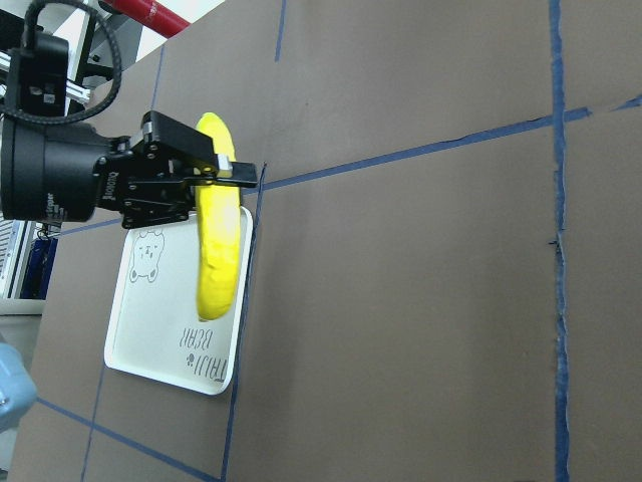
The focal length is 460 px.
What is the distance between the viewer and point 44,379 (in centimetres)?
106.0

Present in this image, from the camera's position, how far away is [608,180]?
37.0cm

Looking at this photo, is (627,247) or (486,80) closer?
(627,247)

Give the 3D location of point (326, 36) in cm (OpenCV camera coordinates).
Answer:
(0.6, -28.5, 65.1)

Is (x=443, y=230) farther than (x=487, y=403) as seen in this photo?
Yes

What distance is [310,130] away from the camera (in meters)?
0.630

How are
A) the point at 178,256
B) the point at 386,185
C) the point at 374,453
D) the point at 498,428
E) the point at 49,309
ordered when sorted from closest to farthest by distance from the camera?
1. the point at 498,428
2. the point at 374,453
3. the point at 386,185
4. the point at 178,256
5. the point at 49,309

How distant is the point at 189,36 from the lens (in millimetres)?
951

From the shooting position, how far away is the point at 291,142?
65.1 centimetres

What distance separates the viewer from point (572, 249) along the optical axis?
0.377 m

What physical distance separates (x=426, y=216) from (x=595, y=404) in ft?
0.720

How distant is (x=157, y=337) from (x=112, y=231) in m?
0.334

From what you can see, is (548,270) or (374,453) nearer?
(548,270)

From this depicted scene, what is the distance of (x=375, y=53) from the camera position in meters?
0.578

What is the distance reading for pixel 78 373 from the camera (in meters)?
0.946

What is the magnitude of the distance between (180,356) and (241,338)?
14.5 centimetres

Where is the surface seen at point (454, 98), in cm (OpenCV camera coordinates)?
(13.8, -14.7, 48.4)

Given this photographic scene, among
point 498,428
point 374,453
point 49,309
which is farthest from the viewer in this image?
point 49,309

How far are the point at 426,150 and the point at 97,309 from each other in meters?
0.771

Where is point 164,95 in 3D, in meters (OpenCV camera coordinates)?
(-0.331, -0.300, 0.970)

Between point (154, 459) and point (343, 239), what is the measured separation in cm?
46.1

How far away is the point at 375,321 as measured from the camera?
1.606 feet

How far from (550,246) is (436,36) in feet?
0.899
